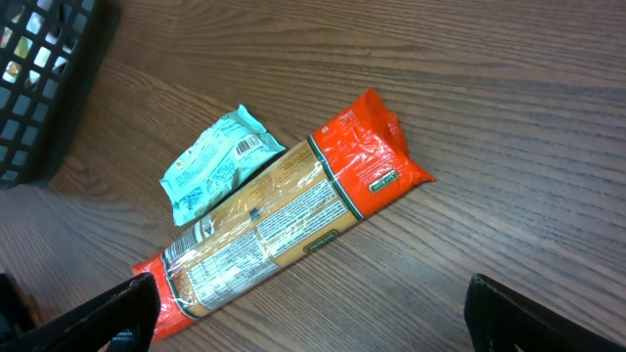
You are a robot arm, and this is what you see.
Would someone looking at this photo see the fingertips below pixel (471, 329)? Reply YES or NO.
NO
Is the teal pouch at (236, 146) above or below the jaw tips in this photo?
above
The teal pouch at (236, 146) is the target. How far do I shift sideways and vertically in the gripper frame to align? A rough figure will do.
7 cm left, 3 cm down
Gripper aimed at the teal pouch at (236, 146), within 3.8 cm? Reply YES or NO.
NO
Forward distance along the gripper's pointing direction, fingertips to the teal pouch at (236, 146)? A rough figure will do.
22 cm
